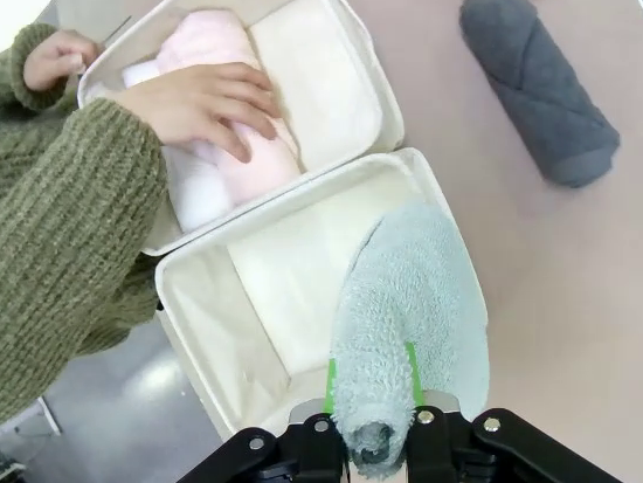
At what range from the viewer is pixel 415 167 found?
43.5 cm

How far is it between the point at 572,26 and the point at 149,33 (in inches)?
17.44

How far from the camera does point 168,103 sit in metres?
0.35

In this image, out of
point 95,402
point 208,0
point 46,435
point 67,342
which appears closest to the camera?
point 67,342

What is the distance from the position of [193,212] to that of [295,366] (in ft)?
0.78

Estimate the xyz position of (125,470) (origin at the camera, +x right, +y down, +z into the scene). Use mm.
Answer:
(-1250, 1441, 2215)

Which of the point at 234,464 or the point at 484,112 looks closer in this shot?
the point at 234,464

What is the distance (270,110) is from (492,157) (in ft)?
0.78

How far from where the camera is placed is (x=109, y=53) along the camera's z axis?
0.37 metres

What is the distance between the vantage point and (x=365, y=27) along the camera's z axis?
1.399ft

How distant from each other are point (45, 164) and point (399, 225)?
28.3 cm

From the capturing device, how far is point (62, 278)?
0.29m

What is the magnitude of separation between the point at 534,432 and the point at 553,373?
0.43m

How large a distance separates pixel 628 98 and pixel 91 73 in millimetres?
573

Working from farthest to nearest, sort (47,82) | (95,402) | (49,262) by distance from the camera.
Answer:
(95,402)
(47,82)
(49,262)

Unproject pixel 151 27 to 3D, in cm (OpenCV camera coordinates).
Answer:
(-17.1, -21.6, 36.6)

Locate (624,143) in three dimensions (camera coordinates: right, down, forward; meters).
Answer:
(0.324, -0.108, 0.365)

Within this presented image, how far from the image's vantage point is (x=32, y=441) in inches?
103.97

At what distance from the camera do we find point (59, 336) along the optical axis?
12.22 inches

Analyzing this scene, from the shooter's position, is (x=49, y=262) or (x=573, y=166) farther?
(x=573, y=166)

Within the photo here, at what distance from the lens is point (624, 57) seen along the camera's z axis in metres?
0.34

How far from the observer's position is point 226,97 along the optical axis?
38.3 centimetres

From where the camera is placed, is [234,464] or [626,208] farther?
[626,208]
